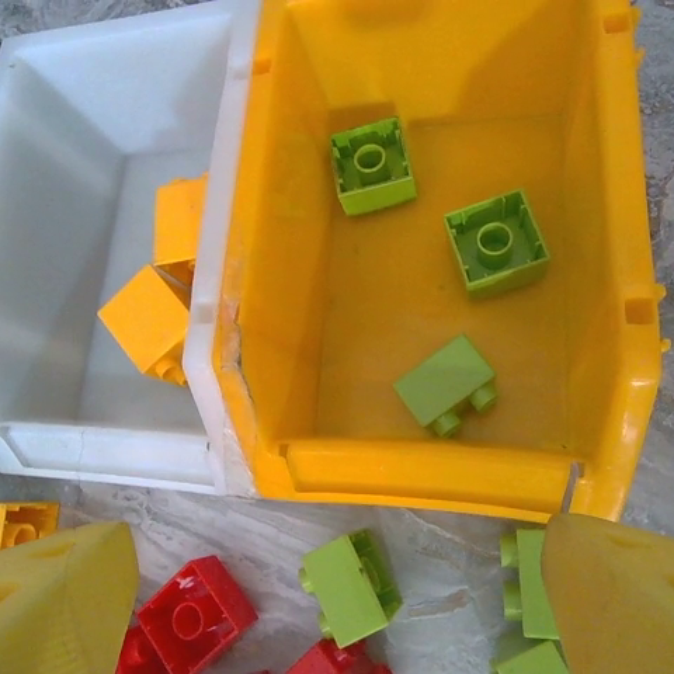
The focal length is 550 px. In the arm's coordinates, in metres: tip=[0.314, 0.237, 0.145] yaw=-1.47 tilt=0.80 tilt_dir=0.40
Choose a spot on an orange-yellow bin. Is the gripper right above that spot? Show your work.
Orange-yellow bin: at (423, 469)
Where the gripper would land: (437, 526)
Gap right in the picture: about 0.003 m
Gap up in the picture: about 0.018 m
Picture right, in the arm's axes = (cos(yaw), sin(yaw)) = (cos(-1.47), sin(-1.47)) = (0.101, -0.995)
Picture up, in the arm's axes = (-sin(yaw), cos(yaw)) = (0.995, 0.101)
Move = gap right * picture right + gap up * picture up = 0.003 * (0.101, -0.995) + 0.018 * (0.995, 0.101) = (0.018, -0.001) m
Goal = tip + move = (0.314, 0.237) + (0.018, -0.001) = (0.332, 0.236) m
Distance to move = sqrt(0.018^2 + (-0.001)^2) = 0.018 m
Lined up (within 0.02 m)? 0.018 < 0.02, so yes
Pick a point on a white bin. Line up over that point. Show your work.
White bin: at (65, 211)
Where the gripper would land: (437, 526)
Gap right in the picture: about -0.157 m
Gap up in the picture: about 0.141 m
Picture right, in the arm's axes = (cos(yaw), sin(yaw)) = (cos(-1.47), sin(-1.47)) = (0.101, -0.995)
Picture up, in the arm's axes = (-sin(yaw), cos(yaw)) = (0.995, 0.101)
Move = gap right * picture right + gap up * picture up = -0.157 * (0.101, -0.995) + 0.141 * (0.995, 0.101) = (0.124, 0.170) m
Goal = tip + move = (0.314, 0.237) + (0.124, 0.170) = (0.438, 0.407) m
Distance to move = sqrt(0.124^2 + 0.170^2) = 0.210 m
Already lined up (within 0.02 m)? 0.210 >= 0.02, so no
